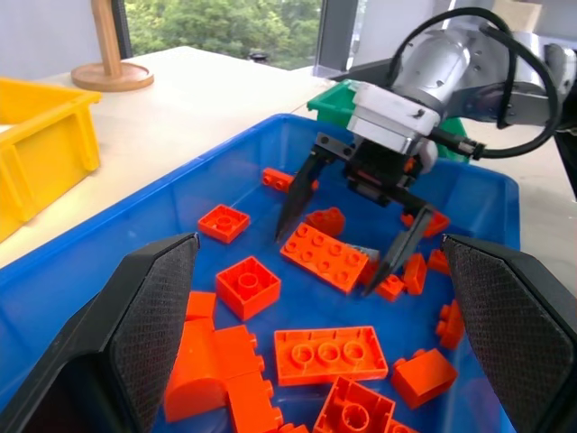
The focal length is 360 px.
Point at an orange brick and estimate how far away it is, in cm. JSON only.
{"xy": [313, 250], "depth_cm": 26.0}
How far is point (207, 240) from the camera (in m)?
0.274
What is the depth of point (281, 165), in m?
0.375
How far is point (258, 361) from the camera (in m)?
0.188
